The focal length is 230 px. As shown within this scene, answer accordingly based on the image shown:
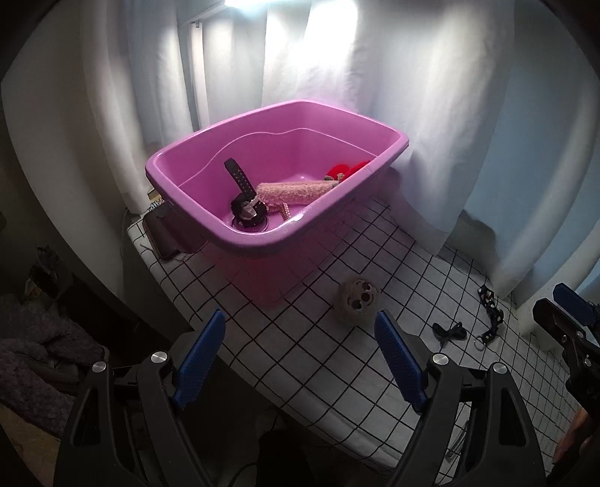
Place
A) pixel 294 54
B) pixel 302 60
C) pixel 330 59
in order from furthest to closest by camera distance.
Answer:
pixel 294 54 > pixel 302 60 > pixel 330 59

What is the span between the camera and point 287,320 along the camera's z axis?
32.3 centimetres

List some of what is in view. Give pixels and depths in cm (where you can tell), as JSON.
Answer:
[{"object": "black watch", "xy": [246, 204], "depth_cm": 40.1}, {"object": "fuzzy pink band", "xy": [295, 191]}, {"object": "pink plastic tub", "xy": [378, 126], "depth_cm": 35.6}, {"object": "black cord", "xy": [448, 331]}, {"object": "dark box", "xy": [165, 232]}, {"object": "dark chain bracelet", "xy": [491, 311]}]

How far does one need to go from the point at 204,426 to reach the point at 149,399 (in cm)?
107.2

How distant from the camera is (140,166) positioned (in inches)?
17.20

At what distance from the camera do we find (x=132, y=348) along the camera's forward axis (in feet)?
2.96

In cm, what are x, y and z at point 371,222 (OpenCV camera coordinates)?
(14.5, -5.7, 45.4)

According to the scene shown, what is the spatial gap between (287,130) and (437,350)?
1.626 ft

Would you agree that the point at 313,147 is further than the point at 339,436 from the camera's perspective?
Yes

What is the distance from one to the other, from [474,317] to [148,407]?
0.47 metres

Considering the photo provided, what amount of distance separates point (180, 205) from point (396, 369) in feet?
0.68

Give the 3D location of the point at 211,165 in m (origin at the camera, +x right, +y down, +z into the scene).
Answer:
(-0.146, -0.141, 0.343)

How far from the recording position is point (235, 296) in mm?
341

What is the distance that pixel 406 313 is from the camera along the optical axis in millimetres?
334

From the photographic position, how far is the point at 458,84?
198 mm

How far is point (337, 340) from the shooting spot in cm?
30.7

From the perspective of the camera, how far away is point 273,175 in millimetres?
480

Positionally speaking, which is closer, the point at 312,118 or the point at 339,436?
the point at 339,436
